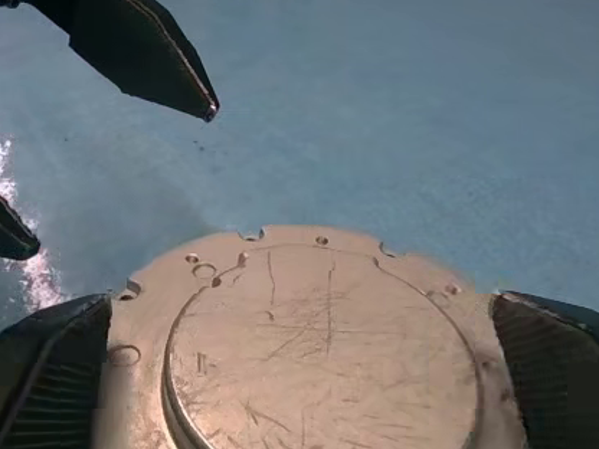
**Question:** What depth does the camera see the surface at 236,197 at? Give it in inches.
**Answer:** About 8.9in.

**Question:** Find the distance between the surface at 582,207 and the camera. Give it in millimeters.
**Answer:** About 217mm.

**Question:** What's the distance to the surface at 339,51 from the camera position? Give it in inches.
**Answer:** About 12.8in.

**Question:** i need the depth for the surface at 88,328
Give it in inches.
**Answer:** About 3.3in.

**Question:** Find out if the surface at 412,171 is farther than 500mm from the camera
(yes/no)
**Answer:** No.

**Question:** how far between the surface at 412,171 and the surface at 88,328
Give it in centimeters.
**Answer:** About 17.3cm.

